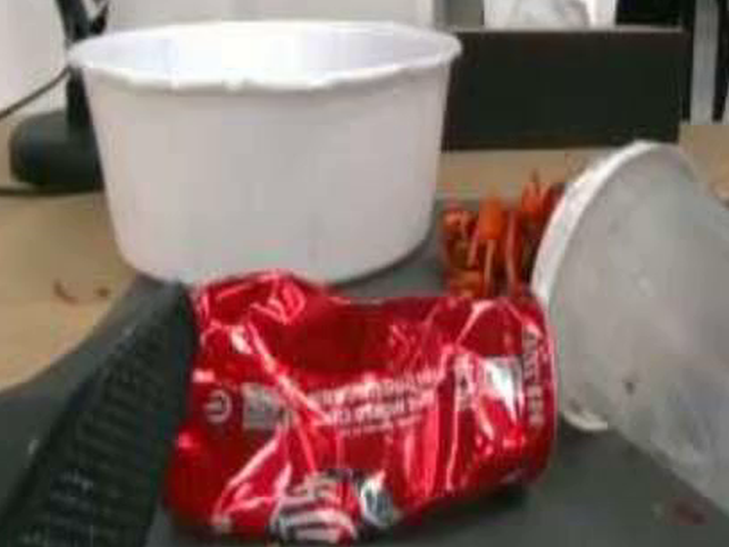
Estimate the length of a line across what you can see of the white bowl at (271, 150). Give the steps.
Real span: about 18.1 cm
Opposite edges: (100, 153), (437, 149)
Span in the image = sqrt((437 - 100)^2 + (153 - 149)^2) = 337 px
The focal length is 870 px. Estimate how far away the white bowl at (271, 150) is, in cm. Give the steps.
Distance from the camera = focal length * real span / span in the image = 870 * 18.1 / 337 = 46.7 cm
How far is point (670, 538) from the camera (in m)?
0.285
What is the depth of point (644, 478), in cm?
31.7
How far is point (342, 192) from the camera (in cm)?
45.2
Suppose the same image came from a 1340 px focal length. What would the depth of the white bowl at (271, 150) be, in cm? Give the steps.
Distance from the camera = focal length * real span / span in the image = 1340 * 18.1 / 337 = 72.0 cm
